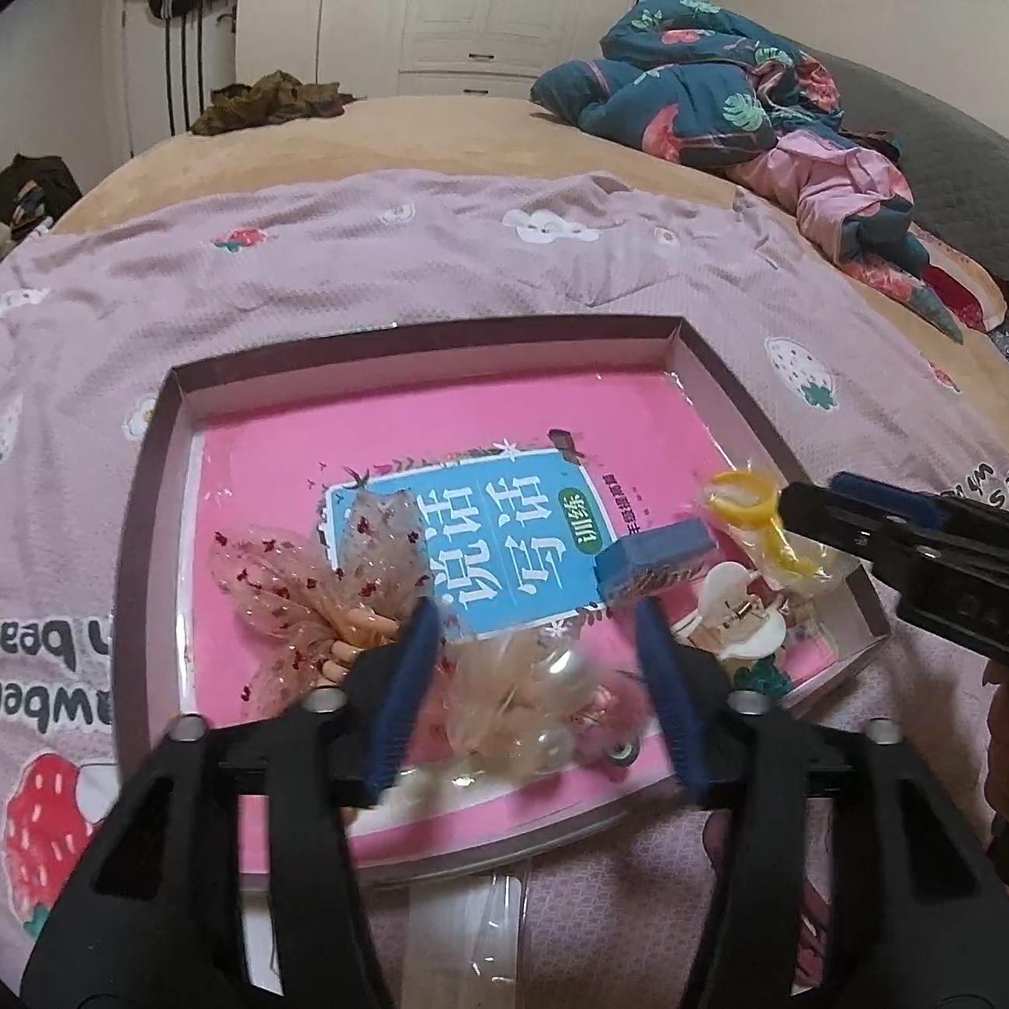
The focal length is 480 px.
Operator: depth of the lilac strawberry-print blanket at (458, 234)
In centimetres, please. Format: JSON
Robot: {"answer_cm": 35.4}
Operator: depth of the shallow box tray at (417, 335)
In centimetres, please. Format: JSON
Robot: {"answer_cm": 23.3}
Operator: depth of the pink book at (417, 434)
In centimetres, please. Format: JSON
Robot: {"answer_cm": 23.2}
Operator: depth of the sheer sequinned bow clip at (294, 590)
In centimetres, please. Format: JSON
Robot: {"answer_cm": 14.6}
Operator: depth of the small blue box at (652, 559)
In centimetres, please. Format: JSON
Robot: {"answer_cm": 17.6}
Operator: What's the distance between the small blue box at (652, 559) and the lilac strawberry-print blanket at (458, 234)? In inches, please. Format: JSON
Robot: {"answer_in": 12.6}
